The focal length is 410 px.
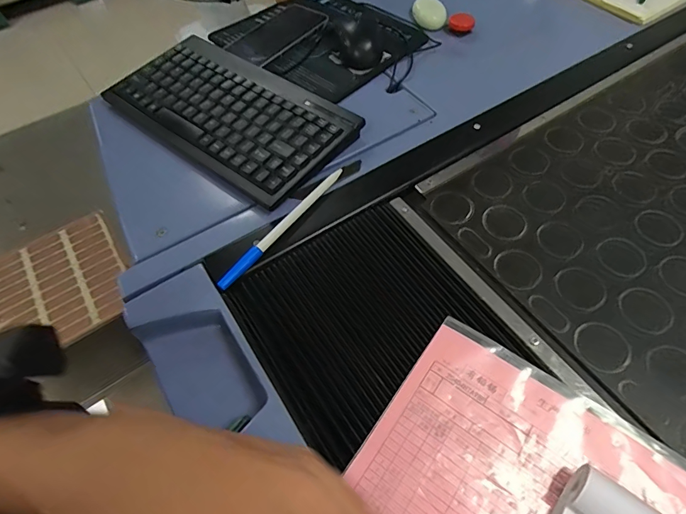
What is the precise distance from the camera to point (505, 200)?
40.0 cm

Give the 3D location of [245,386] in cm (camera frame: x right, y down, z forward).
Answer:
(-8.5, 11.5, 36.5)

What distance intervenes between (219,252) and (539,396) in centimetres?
29.3

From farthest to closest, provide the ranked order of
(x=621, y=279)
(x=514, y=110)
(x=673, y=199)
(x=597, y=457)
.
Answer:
(x=514, y=110) → (x=673, y=199) → (x=621, y=279) → (x=597, y=457)

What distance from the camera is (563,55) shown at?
56.1 centimetres

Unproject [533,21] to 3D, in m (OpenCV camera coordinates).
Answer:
(0.289, -0.357, 0.601)

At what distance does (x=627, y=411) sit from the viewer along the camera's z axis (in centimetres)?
28.3

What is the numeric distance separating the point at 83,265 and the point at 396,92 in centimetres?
61.3

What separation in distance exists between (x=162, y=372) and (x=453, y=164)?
0.35 metres

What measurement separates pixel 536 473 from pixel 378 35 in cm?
52.4

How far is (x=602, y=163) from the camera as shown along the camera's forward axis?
0.42 meters

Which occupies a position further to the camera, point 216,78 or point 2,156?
point 2,156

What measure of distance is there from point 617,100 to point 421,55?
252mm

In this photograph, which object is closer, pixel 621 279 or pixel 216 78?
pixel 621 279

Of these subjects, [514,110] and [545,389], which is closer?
[545,389]

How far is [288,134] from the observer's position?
1.434 feet

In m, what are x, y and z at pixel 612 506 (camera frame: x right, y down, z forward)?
(0.157, 0.146, 0.229)

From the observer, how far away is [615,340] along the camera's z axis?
314 millimetres

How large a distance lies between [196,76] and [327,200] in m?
0.25

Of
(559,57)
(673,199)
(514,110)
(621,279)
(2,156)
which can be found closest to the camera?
(621,279)

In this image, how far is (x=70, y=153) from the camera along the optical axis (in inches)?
39.92

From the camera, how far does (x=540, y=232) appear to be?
0.38m

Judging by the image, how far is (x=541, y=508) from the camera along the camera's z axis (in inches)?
9.91
